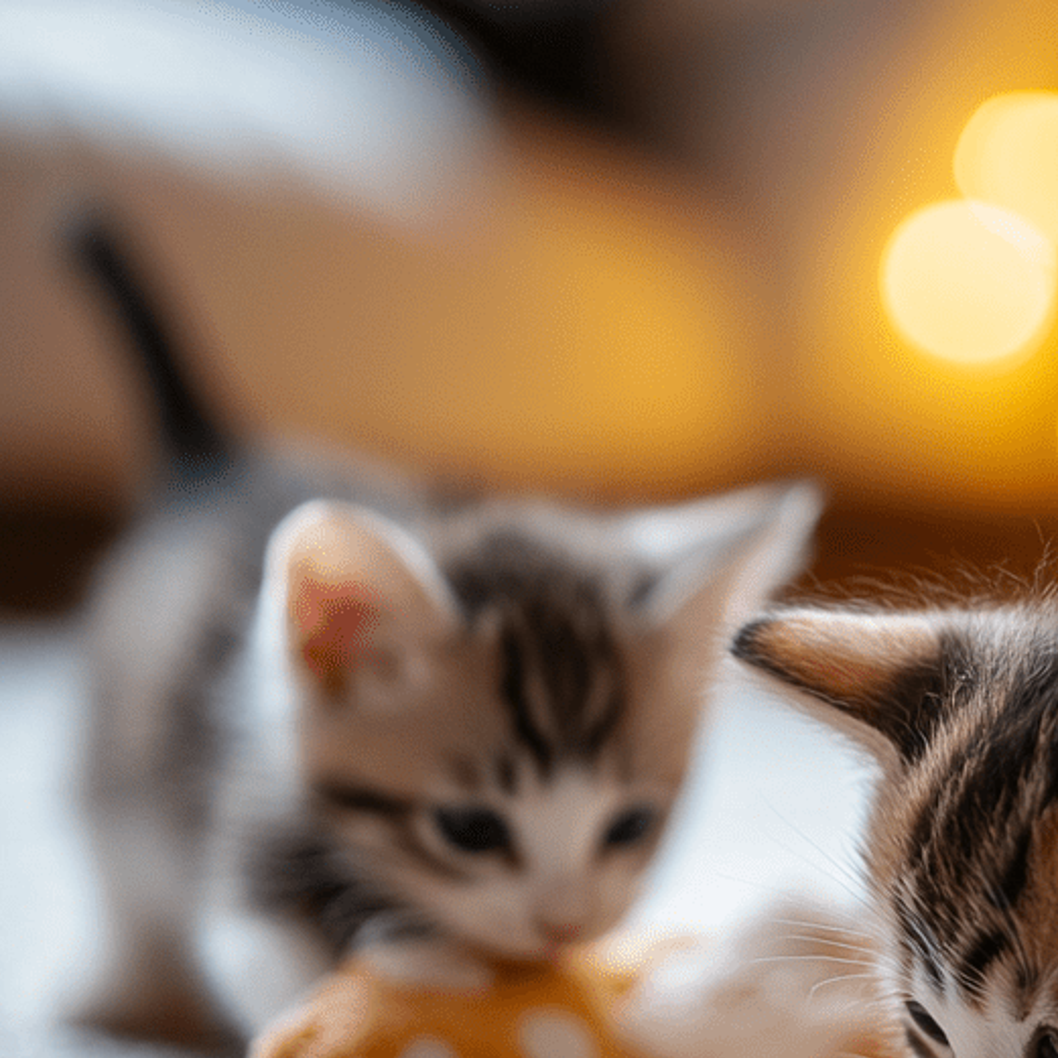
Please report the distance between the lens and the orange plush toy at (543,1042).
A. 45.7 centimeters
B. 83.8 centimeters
A

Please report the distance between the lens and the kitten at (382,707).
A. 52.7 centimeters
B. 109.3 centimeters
A

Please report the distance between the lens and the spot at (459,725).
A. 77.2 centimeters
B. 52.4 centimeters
B

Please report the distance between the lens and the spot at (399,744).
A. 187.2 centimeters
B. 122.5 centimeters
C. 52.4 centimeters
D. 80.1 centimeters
C

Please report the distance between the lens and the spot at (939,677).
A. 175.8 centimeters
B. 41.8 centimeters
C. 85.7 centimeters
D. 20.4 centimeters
B

